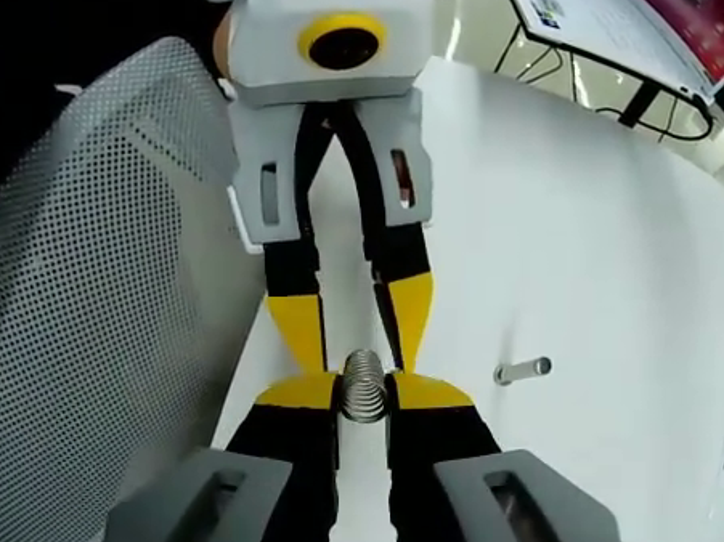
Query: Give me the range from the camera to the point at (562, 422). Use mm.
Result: 215mm
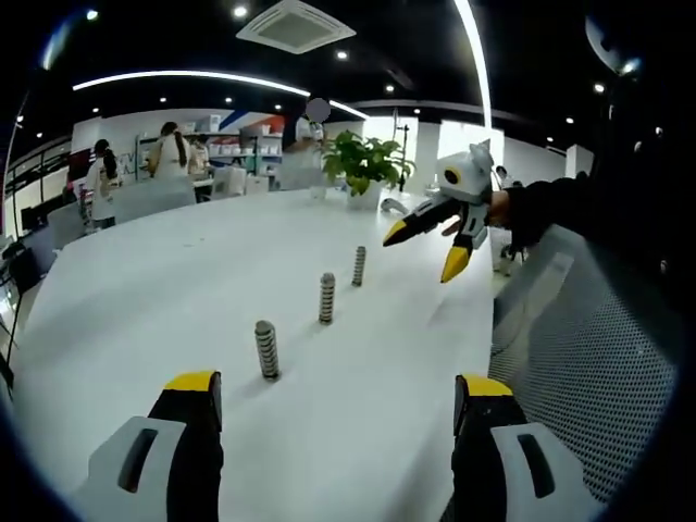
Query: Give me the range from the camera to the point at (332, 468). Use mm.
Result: 110mm
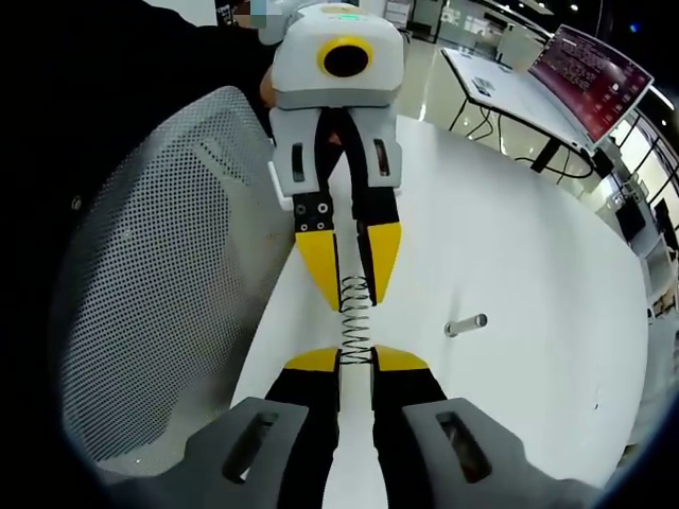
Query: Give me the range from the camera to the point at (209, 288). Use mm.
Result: 177mm
